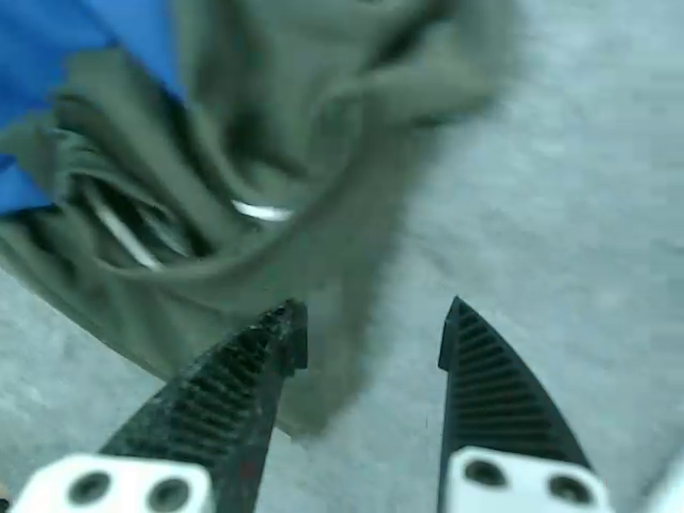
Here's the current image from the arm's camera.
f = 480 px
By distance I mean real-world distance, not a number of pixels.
measured distance the spot at (119,156) to the spot at (331,420): 13.7 centimetres
measured distance the spot at (229,265) to the spot at (421,156): 8.2 centimetres
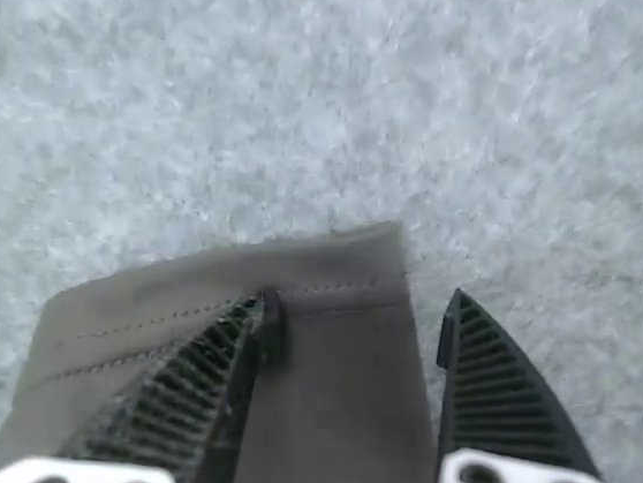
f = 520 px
measured distance the spot at (528,60) to the spot at (437,151): 2.8 centimetres
measured distance the spot at (523,370) to the spot at (380,438): 4.3 centimetres
